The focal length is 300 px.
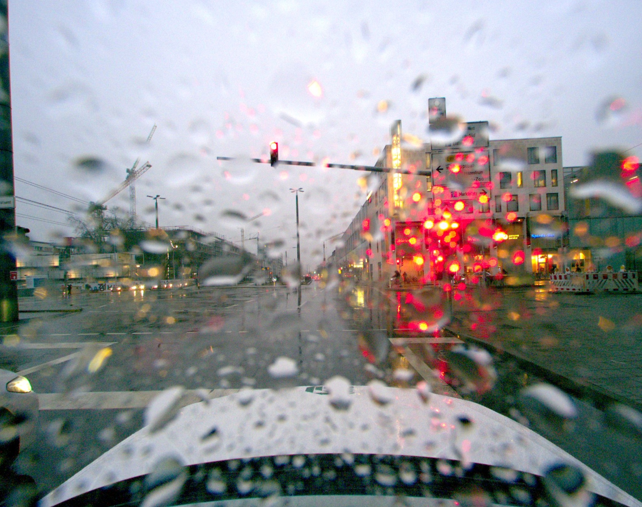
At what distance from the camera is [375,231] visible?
183 ft

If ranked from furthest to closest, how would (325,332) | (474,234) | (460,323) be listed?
(474,234) > (460,323) > (325,332)

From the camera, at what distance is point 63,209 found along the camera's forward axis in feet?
37.2

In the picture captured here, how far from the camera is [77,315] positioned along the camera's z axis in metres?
11.6

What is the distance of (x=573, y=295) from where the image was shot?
1525 centimetres

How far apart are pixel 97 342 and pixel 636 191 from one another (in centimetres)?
6925

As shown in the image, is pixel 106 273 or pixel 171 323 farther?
pixel 106 273

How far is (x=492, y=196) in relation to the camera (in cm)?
1049

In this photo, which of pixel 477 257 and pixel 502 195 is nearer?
pixel 502 195

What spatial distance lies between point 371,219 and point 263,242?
27.4 meters

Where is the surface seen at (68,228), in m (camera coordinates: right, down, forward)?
(-9.49, -0.90, 11.43)

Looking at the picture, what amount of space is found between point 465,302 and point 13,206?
17.8 m

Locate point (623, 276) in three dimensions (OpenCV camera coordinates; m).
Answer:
(14.93, 1.14, 14.31)

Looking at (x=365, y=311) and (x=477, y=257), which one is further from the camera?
(x=365, y=311)

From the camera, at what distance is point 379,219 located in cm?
5247

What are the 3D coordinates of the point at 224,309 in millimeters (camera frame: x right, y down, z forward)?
(-4172, 2449, 12906)

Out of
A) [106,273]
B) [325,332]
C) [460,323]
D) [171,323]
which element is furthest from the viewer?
[106,273]

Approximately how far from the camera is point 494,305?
1168cm

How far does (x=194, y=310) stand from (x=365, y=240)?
4604 centimetres

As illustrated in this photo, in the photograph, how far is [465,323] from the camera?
8.26 metres

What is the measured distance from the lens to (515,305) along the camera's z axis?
11.1 metres

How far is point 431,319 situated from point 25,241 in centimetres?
1427

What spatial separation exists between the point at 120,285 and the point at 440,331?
2921 inches
